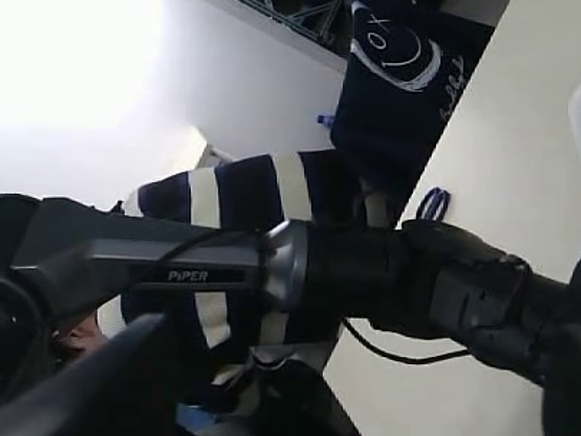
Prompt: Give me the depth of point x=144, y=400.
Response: 10.7 centimeters

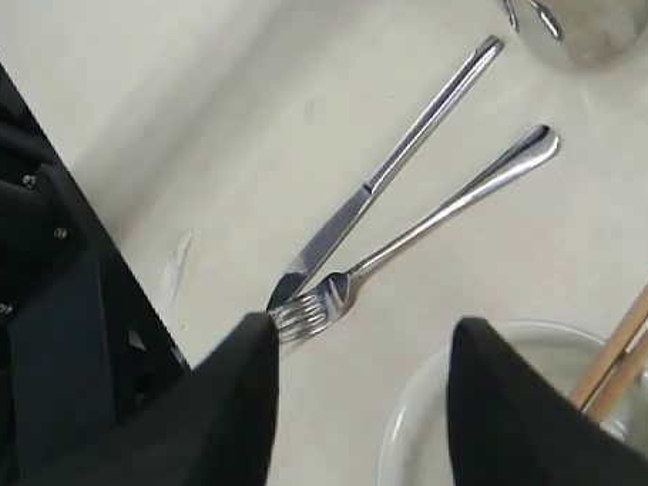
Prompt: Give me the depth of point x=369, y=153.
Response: 41.8 centimeters

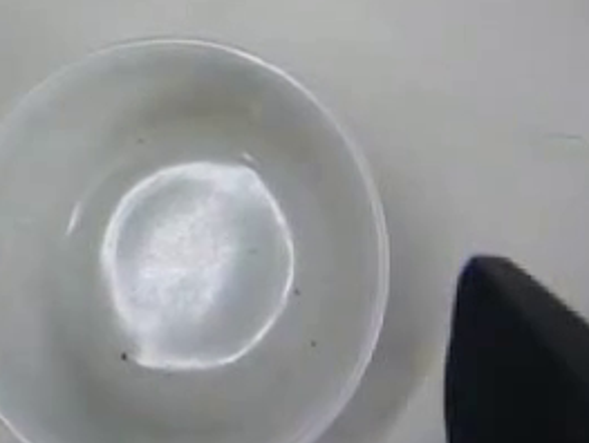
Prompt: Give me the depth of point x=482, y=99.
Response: 35.9 centimeters

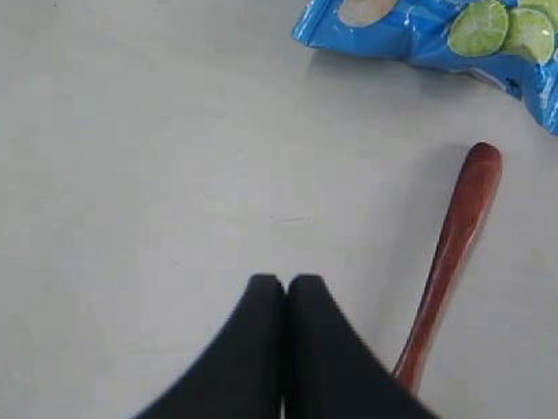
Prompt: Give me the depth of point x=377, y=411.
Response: 7.6 centimeters

